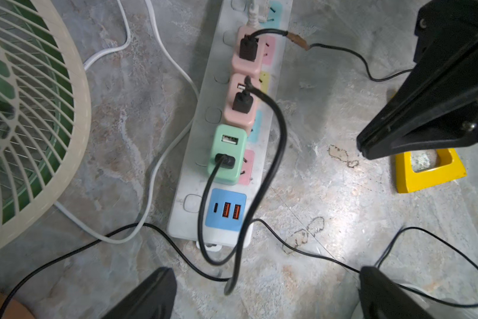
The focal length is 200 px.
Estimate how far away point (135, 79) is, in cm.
21.9
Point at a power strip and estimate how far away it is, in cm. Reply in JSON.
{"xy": [219, 231], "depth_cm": 18.5}
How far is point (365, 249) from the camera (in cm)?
23.9
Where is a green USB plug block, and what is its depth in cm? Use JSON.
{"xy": [229, 141], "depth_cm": 15.4}
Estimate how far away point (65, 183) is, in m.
0.170
